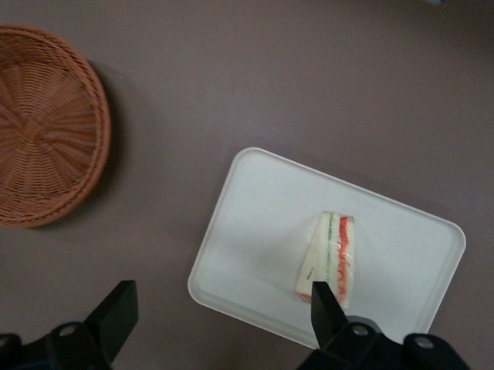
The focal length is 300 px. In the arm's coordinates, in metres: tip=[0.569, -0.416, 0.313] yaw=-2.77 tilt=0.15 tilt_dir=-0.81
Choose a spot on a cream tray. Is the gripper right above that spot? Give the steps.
Cream tray: pixel (255, 208)
Spot straight below the gripper: (251, 216)
Offset right in the picture ≈ 0.007 m
Offset up in the picture ≈ 0.013 m
Picture right, in the arm's axes = (cos(yaw), sin(yaw)) = (cos(-2.77), sin(-2.77)) = (-0.932, -0.363)
Picture up, in the arm's axes = (-sin(yaw), cos(yaw)) = (0.363, -0.932)
Move = offset right · picture right + offset up · picture up = 0.007 · (-0.932, -0.363) + 0.013 · (0.363, -0.932) = (-0.002, -0.015) m
New position = tip + move = (0.569, -0.416) + (-0.002, -0.015) = (0.567, -0.431) m
Distance to move = √((-0.002)² + (-0.015)²) = 0.015 m
Lined up (within 0.02 m)? 0.015 < 0.02, so yes
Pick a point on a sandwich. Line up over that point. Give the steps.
Sandwich: pixel (333, 258)
Spot straight below the gripper: (251, 216)
Offset right in the picture ≈ 0.127 m
Offset up in the picture ≈ -0.065 m
Picture right, in the arm's axes = (cos(yaw), sin(yaw)) = (cos(-2.77), sin(-2.77)) = (-0.932, -0.363)
Picture up, in the arm's axes = (-sin(yaw), cos(yaw)) = (0.363, -0.932)
Move = offset right · picture right + offset up · picture up = 0.127 · (-0.932, -0.363) + (-0.065) · (0.363, -0.932) = (-0.142, 0.014) m
New position = tip + move = (0.569, -0.416) + (-0.142, 0.014) = (0.427, -0.402) m
Distance to move = √((-0.142)² + 0.014²) = 0.143 m
Lined up to begin with (within 0.02 m)? 0.143 ≥ 0.02, so no
